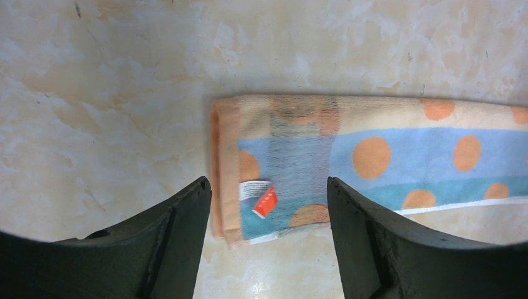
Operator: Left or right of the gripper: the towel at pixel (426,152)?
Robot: right
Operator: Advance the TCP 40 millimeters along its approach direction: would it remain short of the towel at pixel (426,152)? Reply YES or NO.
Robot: YES
